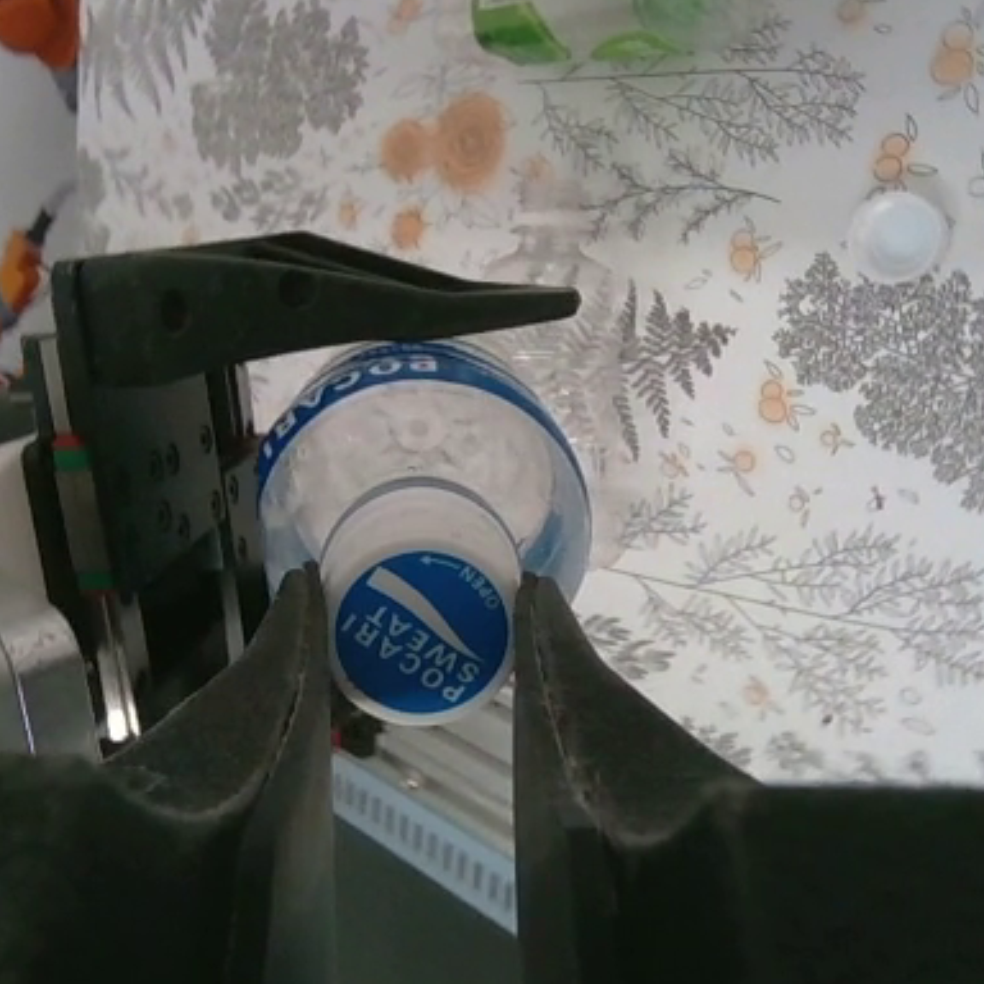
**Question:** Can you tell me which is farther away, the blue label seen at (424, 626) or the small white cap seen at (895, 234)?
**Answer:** The small white cap

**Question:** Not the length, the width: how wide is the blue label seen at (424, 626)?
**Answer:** 2.4 centimeters

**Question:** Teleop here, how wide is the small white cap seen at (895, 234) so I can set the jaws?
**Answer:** 3.3 centimeters

